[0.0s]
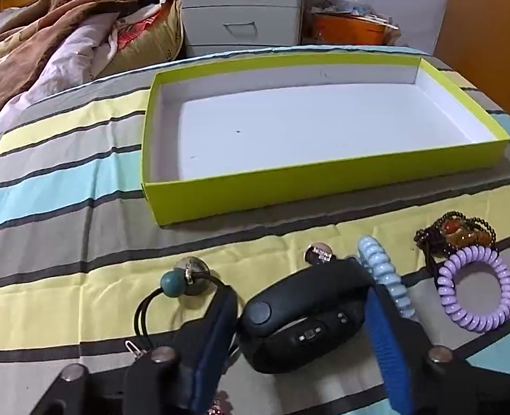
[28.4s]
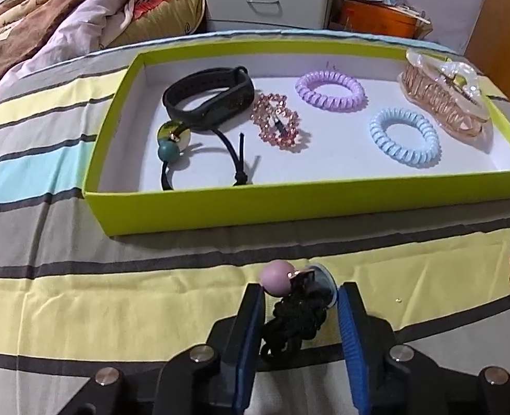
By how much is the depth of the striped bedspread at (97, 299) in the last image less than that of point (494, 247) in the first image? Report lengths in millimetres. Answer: 27 millimetres
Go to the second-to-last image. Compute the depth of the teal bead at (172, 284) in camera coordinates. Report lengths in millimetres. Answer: ~149 millimetres
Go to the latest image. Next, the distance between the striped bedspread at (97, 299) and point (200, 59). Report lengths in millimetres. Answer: ~191 millimetres
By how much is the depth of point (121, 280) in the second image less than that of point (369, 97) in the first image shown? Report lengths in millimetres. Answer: 140 millimetres
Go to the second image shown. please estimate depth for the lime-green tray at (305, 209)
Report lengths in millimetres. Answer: ~156 millimetres
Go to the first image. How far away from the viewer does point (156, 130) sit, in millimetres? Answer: ~231 millimetres
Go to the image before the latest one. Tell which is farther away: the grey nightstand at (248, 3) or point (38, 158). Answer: the grey nightstand at (248, 3)
